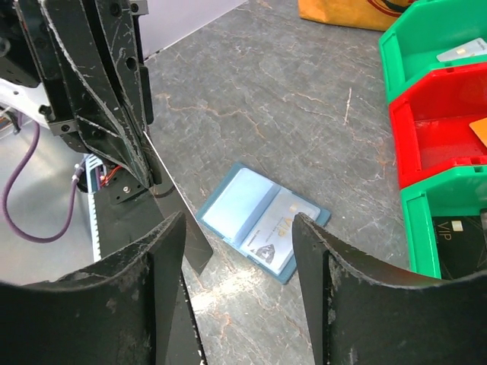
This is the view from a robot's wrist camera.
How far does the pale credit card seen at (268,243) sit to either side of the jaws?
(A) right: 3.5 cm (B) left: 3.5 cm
(A)
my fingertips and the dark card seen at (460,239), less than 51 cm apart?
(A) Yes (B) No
(A)
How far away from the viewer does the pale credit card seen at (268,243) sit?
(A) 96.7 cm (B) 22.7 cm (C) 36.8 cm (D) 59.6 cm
(C)
